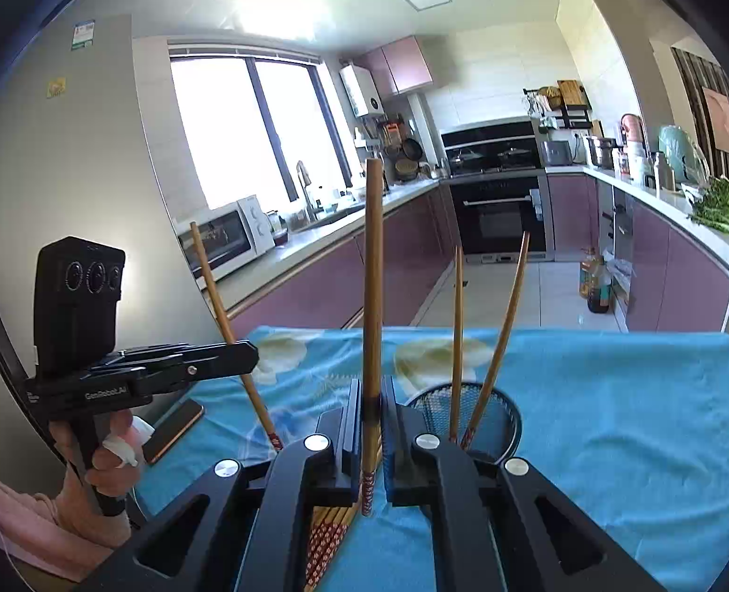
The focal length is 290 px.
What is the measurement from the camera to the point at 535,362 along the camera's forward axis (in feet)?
0.988

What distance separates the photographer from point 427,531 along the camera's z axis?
177mm

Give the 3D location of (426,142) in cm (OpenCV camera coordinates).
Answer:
(60.9, -155.2, 256.1)

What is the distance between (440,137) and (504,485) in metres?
3.017

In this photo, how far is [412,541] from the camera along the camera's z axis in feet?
0.560

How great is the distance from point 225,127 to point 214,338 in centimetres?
143.9

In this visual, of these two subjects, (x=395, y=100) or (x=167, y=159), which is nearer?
(x=167, y=159)

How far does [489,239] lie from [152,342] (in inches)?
94.96

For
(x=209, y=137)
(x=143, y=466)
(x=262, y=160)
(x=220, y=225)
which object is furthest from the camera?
(x=262, y=160)

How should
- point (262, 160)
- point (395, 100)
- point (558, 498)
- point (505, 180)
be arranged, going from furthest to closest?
1. point (395, 100)
2. point (505, 180)
3. point (262, 160)
4. point (558, 498)

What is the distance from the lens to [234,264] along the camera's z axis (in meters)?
0.982

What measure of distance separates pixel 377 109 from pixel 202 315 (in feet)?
8.280

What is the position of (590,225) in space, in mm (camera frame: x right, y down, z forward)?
(1773, -597, 1716)

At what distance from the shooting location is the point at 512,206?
203.1 centimetres

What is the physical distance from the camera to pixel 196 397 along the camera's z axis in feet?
1.502

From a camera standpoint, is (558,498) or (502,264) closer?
(558,498)

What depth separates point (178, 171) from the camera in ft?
3.516

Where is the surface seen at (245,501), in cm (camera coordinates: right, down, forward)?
(-3.4, 5.6, 6.0)

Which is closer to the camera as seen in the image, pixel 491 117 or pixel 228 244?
pixel 228 244

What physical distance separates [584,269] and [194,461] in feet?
6.497

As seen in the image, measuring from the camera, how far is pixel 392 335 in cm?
44.2

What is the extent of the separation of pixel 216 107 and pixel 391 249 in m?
1.392

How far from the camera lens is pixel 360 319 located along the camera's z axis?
127.0 cm
